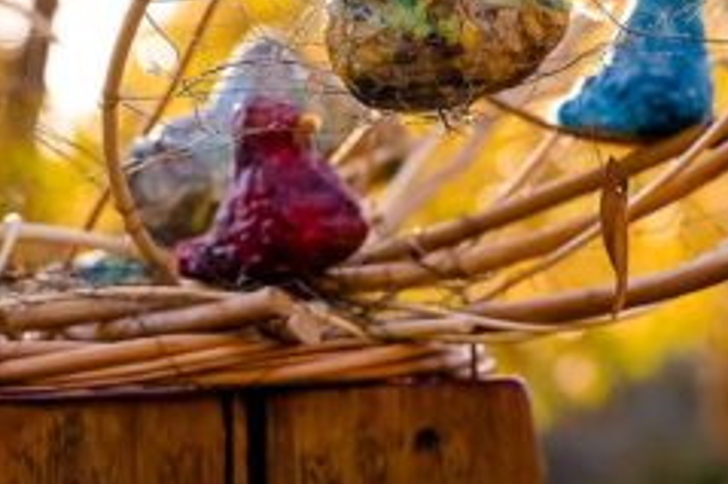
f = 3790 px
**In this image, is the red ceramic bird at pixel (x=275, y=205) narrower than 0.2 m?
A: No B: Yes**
B

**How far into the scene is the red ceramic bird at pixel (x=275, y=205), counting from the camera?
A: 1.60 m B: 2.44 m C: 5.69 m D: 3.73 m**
A

